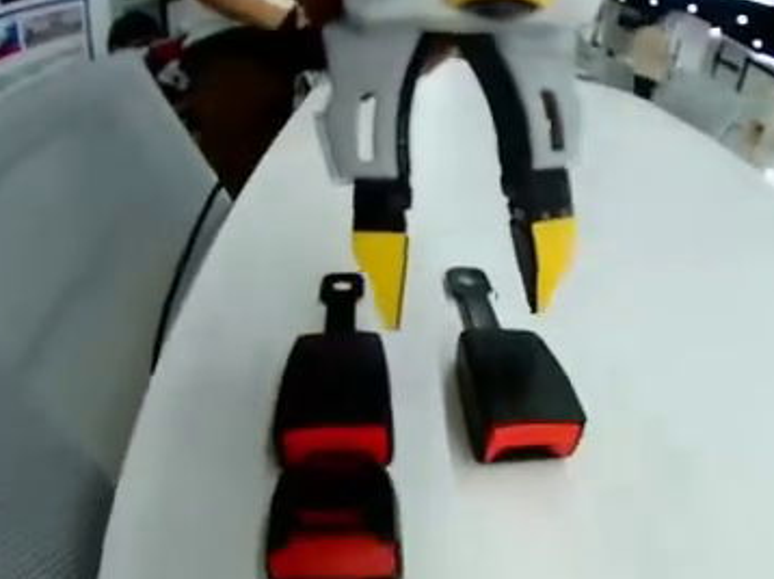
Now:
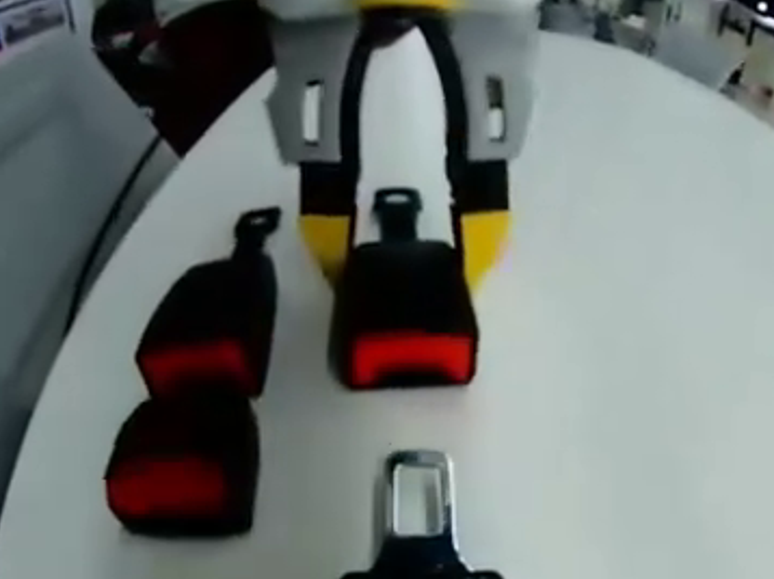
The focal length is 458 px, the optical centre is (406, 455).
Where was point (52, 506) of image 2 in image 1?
[169, 565]
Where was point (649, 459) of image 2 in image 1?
[691, 520]
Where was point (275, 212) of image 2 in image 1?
[358, 279]
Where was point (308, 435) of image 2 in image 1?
[432, 505]
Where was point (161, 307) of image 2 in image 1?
[284, 381]
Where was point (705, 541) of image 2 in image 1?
out of view
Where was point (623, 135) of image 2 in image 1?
[644, 201]
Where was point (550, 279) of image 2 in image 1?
[606, 362]
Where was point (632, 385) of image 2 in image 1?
[675, 459]
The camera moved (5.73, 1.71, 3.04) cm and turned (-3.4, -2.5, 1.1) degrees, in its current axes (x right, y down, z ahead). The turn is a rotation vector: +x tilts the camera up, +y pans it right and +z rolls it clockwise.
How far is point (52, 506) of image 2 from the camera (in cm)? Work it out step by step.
Match in image 1: (169, 565)
Lens distortion: too large to triangulate
Depth ≈ 15.3 cm
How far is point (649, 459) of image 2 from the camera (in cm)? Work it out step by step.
Match in image 1: (691, 520)
Lens distortion: too large to triangulate
Depth ≈ 16.3 cm
